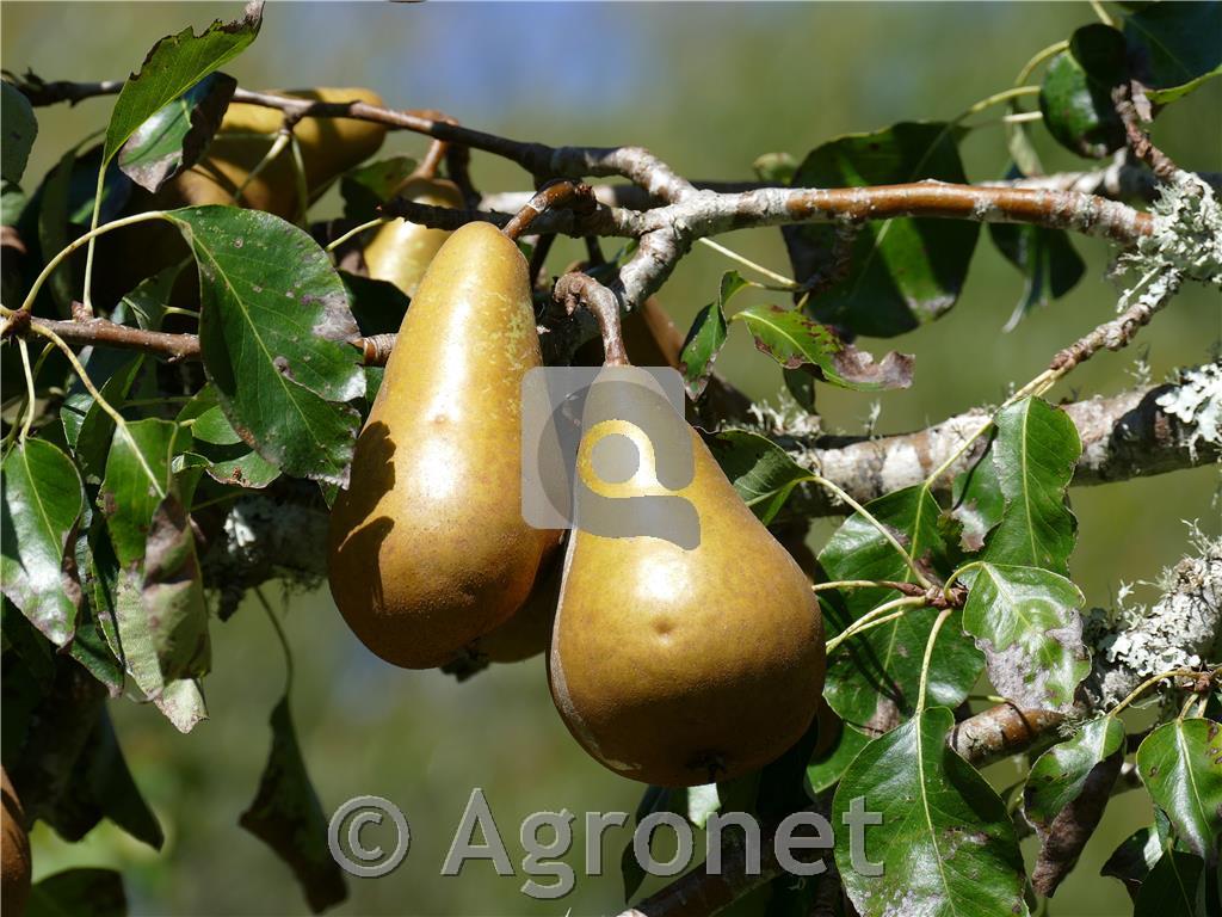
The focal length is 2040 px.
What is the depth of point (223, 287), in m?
0.566
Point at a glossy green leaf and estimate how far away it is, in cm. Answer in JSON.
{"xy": [277, 339], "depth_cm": 56.4}
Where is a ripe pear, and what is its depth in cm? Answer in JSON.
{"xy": [443, 465], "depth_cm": 54.2}
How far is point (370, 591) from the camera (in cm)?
54.3
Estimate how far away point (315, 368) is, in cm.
56.3
